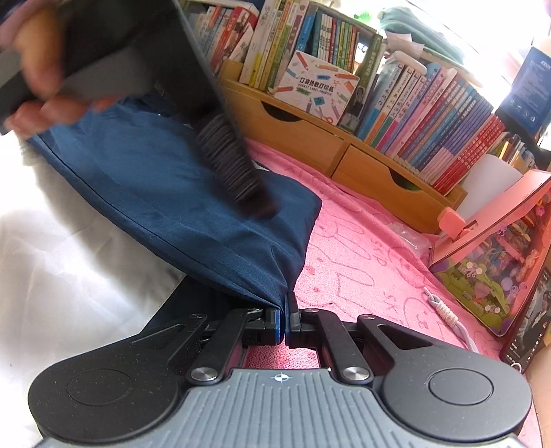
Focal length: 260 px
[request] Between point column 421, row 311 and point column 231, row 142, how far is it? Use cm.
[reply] 26.0cm
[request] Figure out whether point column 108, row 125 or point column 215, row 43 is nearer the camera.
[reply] Point column 108, row 125
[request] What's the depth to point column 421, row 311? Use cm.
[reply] 24.2cm
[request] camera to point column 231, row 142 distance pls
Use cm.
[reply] 7.5cm
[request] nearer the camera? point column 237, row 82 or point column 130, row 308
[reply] Point column 130, row 308
